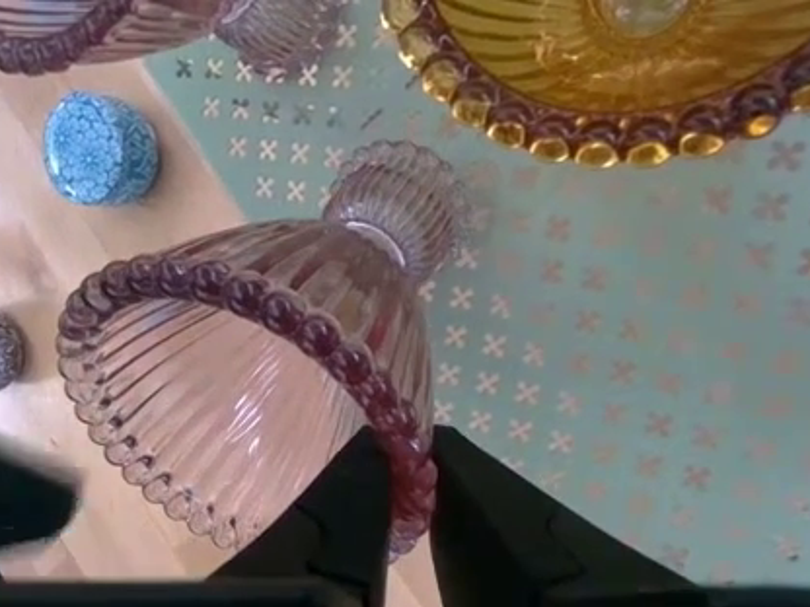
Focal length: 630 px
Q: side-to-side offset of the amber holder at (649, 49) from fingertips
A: right by 0.026 m
